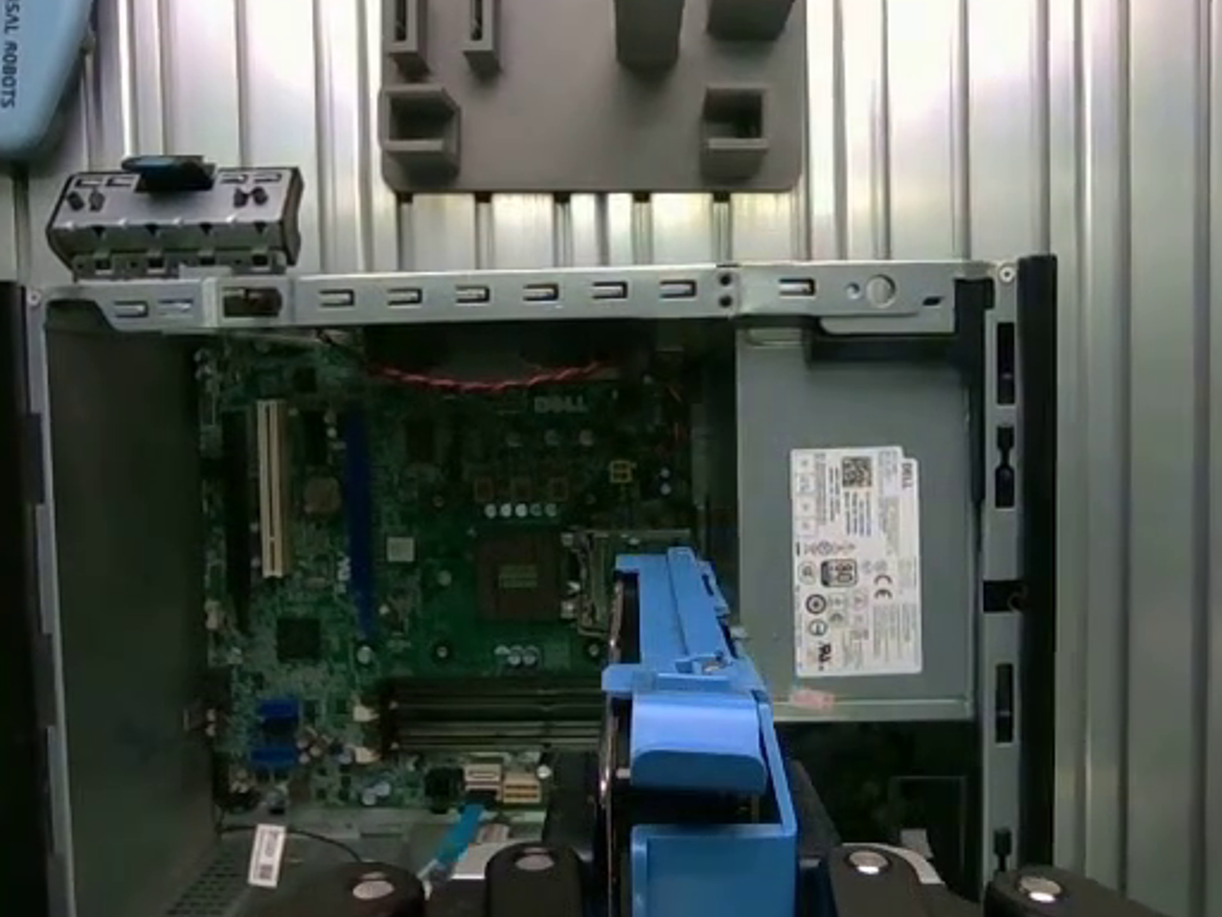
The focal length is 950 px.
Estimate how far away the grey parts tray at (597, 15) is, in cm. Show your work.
True span ≈ 20.0 cm
Edge pixels: (387, 21), (803, 21)
Span in pixels = 803 - 387 = 416 px
Depth = focal length * true span / span in pixels = 950 * 20.0 / 416 = 45.7 cm
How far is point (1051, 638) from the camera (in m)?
0.30
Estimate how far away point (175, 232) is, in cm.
34.5
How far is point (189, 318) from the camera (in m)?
0.30
